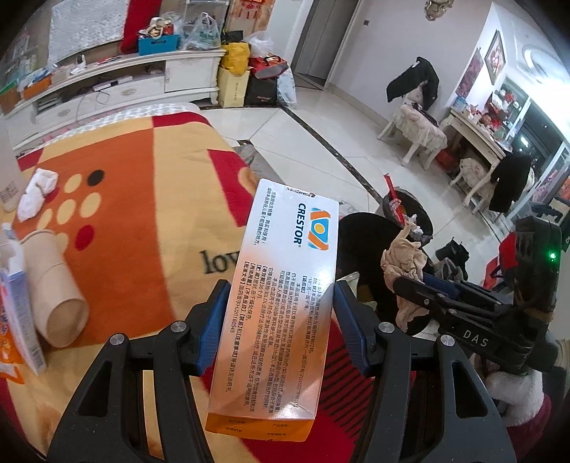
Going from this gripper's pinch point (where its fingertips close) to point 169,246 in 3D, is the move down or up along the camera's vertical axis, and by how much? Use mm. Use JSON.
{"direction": "up", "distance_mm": 22}

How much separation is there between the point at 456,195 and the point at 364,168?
1.398m

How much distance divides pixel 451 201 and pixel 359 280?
202.2 cm

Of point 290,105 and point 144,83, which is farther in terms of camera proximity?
point 290,105

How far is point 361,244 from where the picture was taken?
364mm

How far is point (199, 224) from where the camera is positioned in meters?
0.216

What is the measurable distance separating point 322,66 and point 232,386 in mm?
4284

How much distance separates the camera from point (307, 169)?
120.6 centimetres

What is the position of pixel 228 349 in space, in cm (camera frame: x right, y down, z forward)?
(-2.5, 5.4, 8.9)

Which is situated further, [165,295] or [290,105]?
[290,105]

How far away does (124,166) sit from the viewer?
0.235 m

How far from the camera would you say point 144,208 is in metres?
0.207

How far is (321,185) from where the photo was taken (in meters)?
1.154

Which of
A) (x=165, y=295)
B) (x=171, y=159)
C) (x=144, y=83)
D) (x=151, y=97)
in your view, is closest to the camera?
(x=165, y=295)

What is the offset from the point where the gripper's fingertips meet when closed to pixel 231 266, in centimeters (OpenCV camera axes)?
(-4.7, -0.4, 6.8)

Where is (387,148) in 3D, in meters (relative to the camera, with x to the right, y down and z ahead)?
(1.031, -0.829, 1.866)

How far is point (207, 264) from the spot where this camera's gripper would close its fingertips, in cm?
9.2

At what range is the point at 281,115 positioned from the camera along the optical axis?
1.628 metres

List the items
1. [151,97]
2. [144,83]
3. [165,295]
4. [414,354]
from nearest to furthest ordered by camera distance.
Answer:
[414,354] < [165,295] < [144,83] < [151,97]

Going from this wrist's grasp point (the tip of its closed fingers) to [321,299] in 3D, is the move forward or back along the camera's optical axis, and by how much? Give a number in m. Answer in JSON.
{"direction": "back", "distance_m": 0.021}

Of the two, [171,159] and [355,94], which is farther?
[355,94]

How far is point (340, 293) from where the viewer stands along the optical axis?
10.3cm

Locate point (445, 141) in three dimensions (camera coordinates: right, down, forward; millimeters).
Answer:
(1563, -874, 1537)

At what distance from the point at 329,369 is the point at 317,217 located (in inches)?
5.22

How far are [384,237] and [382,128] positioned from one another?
8.203 ft

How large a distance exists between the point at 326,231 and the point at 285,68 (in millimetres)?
1919

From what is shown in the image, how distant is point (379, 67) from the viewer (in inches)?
76.94
